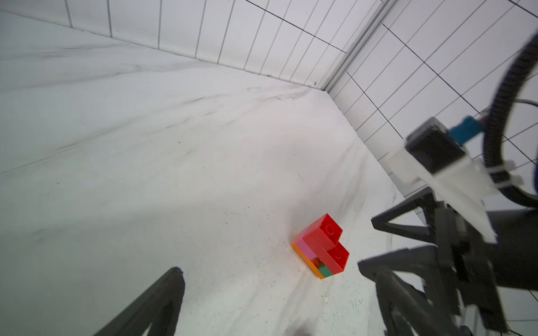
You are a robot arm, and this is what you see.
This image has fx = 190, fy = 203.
1. Figure out whether the green brick lies left or right of the hand.
Right
2. After going 5.7 cm forward, am I still short of the joined red-and-orange block? (Y/N)
Y
3. Question for the scene: gripper goes 15 cm ahead in its facing direction — is the green brick still beyond it? (Y/N)
N
4. How far do I shift left or right to line up with the joined red-and-orange block?
5.1 cm right
